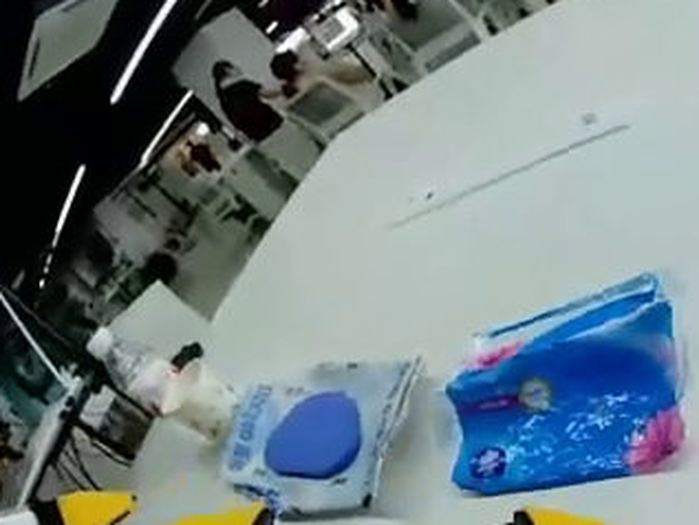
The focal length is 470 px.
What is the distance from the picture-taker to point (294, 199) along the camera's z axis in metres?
1.036

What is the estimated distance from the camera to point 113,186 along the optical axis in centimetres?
511.5

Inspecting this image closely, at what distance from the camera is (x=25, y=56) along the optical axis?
7.568 ft

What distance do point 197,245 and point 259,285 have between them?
4710 mm

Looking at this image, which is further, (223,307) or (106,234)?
(106,234)

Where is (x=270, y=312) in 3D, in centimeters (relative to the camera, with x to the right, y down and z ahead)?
(-11.0, 6.8, 63.6)

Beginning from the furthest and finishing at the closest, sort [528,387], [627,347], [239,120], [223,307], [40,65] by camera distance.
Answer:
[239,120]
[40,65]
[223,307]
[528,387]
[627,347]

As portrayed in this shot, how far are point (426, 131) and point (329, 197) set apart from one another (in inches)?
8.75

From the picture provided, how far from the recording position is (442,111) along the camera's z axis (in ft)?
2.400

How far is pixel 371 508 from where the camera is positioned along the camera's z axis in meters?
0.256

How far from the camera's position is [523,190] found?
15.22 inches

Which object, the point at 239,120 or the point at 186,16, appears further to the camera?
the point at 186,16

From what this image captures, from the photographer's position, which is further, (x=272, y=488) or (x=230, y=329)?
(x=230, y=329)

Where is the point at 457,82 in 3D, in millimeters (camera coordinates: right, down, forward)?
(195, -336, 802)

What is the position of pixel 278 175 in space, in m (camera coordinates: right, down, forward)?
(-0.657, -0.808, 4.234)

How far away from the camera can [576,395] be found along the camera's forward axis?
0.675 feet

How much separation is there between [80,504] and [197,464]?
0.887 ft

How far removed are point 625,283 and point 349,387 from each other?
0.700 feet

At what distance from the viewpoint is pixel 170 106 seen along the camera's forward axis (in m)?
5.251

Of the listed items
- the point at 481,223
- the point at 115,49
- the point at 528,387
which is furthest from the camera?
the point at 115,49

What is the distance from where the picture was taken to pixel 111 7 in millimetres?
2848

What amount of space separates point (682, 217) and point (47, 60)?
3.691 meters

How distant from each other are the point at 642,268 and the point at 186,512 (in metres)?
0.469
